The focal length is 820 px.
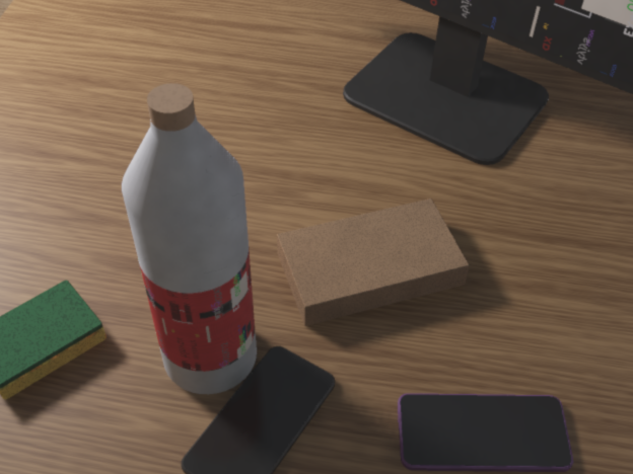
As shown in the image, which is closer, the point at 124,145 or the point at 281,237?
the point at 281,237

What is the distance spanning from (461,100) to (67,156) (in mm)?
474

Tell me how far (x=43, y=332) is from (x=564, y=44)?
1.987 ft

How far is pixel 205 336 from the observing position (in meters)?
0.676

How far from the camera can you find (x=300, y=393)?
2.425ft

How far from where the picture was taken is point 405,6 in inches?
45.29

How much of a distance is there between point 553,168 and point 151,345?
0.497 m

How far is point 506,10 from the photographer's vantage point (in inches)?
34.88

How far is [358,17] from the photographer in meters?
1.131

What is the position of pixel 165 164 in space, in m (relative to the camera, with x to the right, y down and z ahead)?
(-0.102, -0.049, 0.554)

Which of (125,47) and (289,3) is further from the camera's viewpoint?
(289,3)

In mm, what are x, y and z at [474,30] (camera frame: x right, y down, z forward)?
(182, -238, 941)

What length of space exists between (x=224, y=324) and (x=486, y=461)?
0.253 m

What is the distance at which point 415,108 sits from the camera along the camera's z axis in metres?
0.993

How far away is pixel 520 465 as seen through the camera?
2.286 ft

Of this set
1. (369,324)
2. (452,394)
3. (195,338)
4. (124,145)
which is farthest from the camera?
(124,145)

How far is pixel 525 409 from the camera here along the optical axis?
73.1 centimetres
